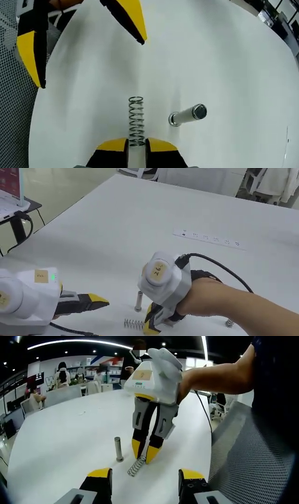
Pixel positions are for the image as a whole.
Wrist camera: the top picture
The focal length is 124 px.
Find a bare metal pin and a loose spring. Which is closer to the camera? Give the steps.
Bare metal pin: at (187, 113), depth ≈ 8.3 cm
Loose spring: at (136, 119), depth ≈ 13.0 cm
Comparison: 8.3 < 13.0
Answer: bare metal pin
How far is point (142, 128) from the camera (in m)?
0.126
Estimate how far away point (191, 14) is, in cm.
20.3
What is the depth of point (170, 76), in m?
0.150
